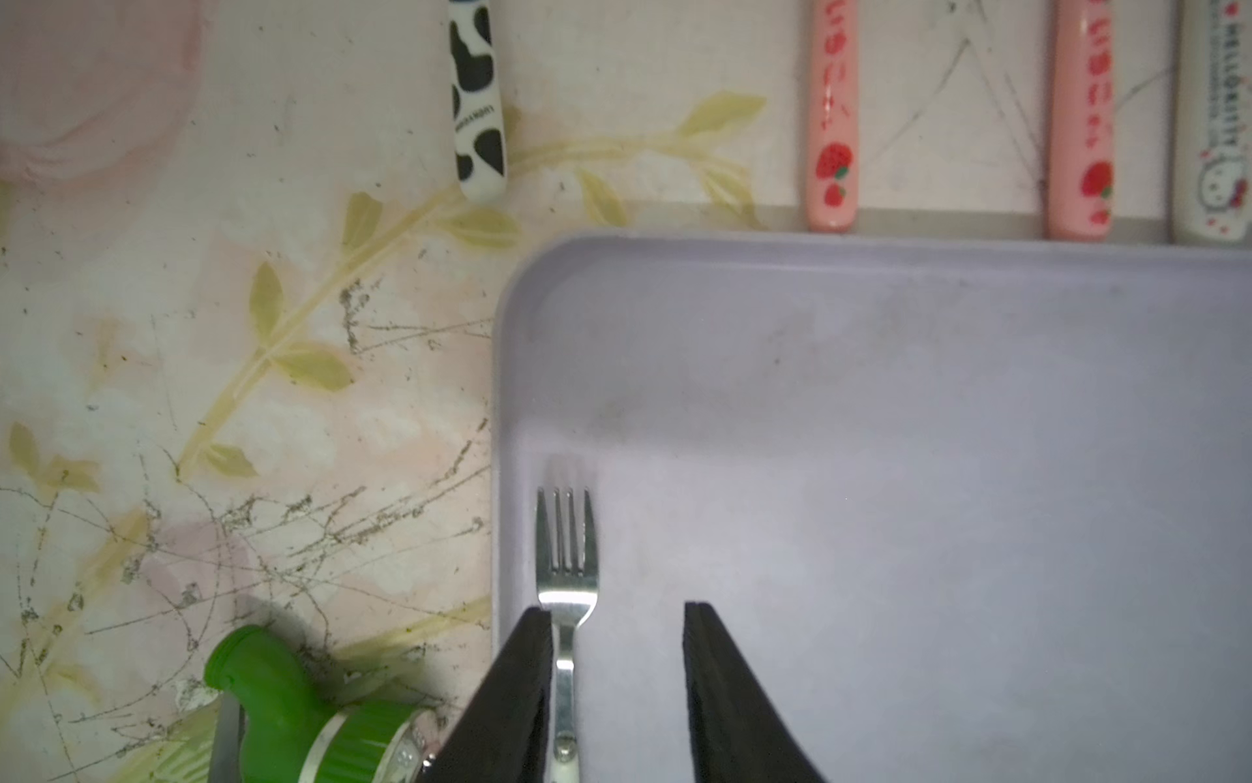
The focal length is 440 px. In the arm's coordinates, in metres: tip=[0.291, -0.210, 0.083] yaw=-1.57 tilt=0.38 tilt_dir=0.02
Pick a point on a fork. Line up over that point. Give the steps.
Fork: pixel (567, 566)
Going straight down, the gripper lands at: (621, 509)
Error right in the picture ≈ -0.020 m
Error up in the picture ≈ -0.021 m
Picture right, in the arm's axes = (cos(yaw), sin(yaw)) = (cos(-1.57), sin(-1.57)) = (0.001, -1.000)
Picture up, in the arm's axes = (-sin(yaw), cos(yaw)) = (1.000, 0.001)
Move = error right * picture right + error up * picture up = -0.020 * (0.001, -1.000) + (-0.021) * (1.000, 0.001) = (-0.021, 0.020) m
Goal = tip + move = (0.291, -0.210) + (-0.021, 0.020) = (0.270, -0.190) m
Length of the move = sqrt((-0.021)^2 + 0.020^2) = 0.029 m
Lined up before moving (within 0.02 m)? 0.029 >= 0.02, so no
